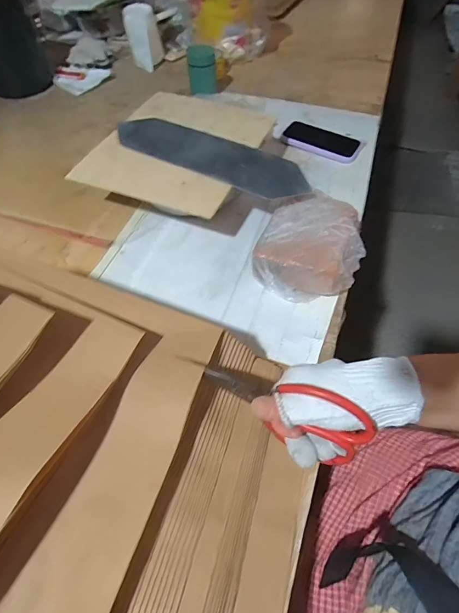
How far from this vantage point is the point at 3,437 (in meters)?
0.282

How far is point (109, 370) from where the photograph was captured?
31.7 centimetres

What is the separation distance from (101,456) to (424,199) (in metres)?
1.747

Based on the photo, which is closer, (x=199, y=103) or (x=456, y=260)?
(x=199, y=103)

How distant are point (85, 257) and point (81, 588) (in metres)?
0.417

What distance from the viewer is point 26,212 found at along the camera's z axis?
2.033ft

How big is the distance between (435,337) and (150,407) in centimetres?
123.1

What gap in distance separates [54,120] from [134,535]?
83.2 centimetres

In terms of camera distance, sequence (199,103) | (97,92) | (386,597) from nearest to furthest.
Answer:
(386,597) < (199,103) < (97,92)

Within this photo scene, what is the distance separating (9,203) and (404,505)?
0.717m

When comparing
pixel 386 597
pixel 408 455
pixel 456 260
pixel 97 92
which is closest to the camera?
pixel 386 597

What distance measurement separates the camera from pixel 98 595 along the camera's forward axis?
0.254 meters

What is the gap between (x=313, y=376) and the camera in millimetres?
311

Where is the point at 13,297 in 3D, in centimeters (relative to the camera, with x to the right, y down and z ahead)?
(-18.2, -0.7, 31.0)

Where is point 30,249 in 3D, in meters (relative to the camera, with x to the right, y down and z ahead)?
(-0.298, -0.085, 0.552)

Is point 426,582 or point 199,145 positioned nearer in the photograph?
point 426,582

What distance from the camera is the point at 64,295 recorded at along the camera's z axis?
362 millimetres

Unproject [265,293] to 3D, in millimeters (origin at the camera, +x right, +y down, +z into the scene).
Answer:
(50, -18, 505)

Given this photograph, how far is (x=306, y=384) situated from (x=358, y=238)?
26.4 centimetres

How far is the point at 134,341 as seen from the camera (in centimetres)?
32.9

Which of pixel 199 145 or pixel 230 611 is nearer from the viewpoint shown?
pixel 230 611

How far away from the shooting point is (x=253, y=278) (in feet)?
1.699

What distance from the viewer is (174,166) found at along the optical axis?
1.798ft
